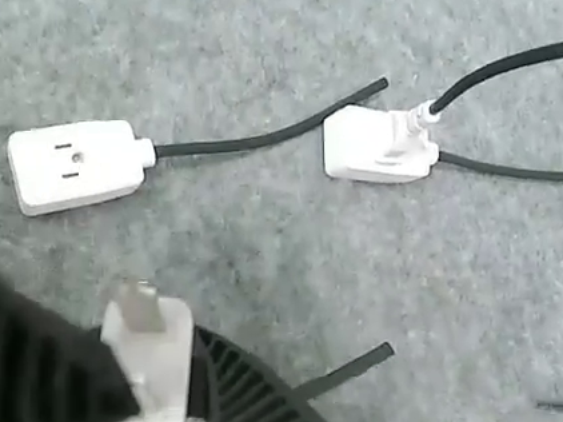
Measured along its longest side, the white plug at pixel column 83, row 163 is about 2.2 inches.
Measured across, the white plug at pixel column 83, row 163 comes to 1.2 inches.
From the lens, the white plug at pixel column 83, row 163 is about 9.2 inches away.
